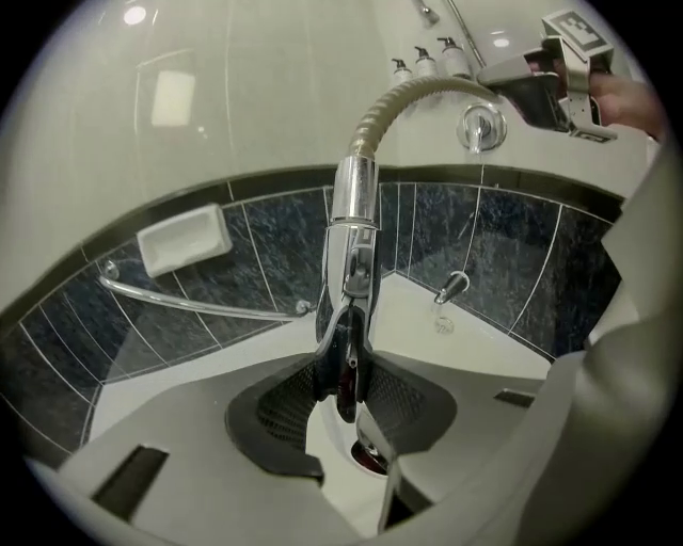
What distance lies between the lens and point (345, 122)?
387 mm

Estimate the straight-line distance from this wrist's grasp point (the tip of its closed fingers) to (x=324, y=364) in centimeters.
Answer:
2.3

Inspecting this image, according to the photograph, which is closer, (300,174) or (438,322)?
(300,174)

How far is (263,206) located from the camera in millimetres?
382

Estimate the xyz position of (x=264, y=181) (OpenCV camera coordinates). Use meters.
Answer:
(-0.187, -0.225, 0.357)

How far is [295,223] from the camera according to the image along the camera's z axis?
445mm

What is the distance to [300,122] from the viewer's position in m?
0.333

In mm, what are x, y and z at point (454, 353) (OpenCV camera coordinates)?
(385, 276, 439)

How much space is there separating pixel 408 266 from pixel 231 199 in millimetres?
702

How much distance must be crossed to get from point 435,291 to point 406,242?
24.5 cm

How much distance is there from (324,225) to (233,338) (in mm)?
488

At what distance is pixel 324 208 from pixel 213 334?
0.536m

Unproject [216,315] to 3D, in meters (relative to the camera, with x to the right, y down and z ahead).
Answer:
(-0.370, 0.134, 0.412)

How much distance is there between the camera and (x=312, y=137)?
0.367 m

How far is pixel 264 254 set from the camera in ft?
1.414

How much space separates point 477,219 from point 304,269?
0.562 meters

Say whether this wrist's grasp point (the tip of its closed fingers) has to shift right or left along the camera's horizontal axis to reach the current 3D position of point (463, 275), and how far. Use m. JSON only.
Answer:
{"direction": "right", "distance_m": 0.423}

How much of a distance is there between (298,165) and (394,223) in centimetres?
45.0

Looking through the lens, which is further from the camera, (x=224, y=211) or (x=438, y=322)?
(x=438, y=322)

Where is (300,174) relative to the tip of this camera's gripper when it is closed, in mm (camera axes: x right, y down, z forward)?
(-112, -316, 286)

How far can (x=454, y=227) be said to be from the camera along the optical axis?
1.518 feet

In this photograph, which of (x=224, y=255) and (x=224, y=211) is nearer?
(x=224, y=211)

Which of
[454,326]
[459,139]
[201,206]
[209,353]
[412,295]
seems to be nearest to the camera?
[201,206]

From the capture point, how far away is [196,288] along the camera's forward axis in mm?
358

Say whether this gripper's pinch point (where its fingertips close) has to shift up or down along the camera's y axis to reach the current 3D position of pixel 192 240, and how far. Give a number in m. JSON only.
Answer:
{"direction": "up", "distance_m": 0.125}

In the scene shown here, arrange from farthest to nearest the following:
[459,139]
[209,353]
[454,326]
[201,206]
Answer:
[454,326]
[209,353]
[459,139]
[201,206]

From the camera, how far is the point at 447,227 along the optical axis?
1.587 ft
